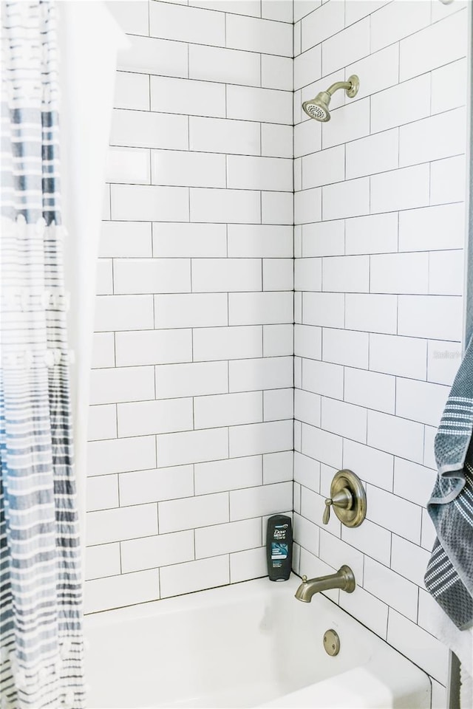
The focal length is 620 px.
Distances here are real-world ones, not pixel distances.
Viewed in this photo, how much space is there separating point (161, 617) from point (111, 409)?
0.63 m

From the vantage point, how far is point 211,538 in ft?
6.31

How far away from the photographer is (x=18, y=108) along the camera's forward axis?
1028 mm

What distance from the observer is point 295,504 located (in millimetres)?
2020

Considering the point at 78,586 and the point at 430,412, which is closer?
the point at 78,586

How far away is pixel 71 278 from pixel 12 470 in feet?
1.13

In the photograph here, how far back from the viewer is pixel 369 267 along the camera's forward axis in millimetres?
1607

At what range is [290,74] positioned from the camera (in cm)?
191

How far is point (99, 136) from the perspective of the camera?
3.51ft

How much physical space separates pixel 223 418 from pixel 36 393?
90cm

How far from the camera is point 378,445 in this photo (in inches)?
62.6

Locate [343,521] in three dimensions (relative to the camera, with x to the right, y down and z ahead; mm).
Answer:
(293, 457, 1710)

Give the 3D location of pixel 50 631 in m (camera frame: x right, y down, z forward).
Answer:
(-0.33, 0.49, 1.10)

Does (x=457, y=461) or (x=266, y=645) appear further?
(x=266, y=645)

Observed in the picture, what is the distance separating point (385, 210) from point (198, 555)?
1.14m

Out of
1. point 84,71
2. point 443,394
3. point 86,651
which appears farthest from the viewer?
point 86,651

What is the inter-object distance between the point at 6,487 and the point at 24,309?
1.02 ft

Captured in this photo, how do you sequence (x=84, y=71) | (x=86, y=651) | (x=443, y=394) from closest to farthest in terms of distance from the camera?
1. (x=84, y=71)
2. (x=443, y=394)
3. (x=86, y=651)

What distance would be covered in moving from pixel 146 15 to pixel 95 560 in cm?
152

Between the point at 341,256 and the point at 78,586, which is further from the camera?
the point at 341,256

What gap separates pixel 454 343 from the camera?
1337mm

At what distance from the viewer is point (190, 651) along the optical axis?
6.08 ft

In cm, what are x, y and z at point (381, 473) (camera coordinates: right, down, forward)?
(37, 30, 158)
